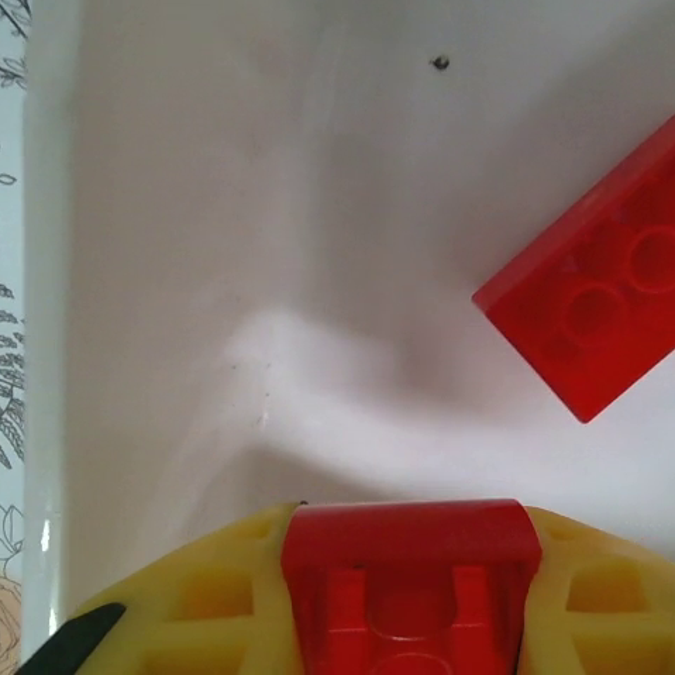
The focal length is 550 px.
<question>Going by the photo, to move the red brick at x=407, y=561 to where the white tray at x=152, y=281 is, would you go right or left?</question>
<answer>left</answer>
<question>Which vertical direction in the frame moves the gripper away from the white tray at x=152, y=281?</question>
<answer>down</answer>
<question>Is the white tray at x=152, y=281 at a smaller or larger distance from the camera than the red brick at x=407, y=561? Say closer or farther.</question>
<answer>farther</answer>
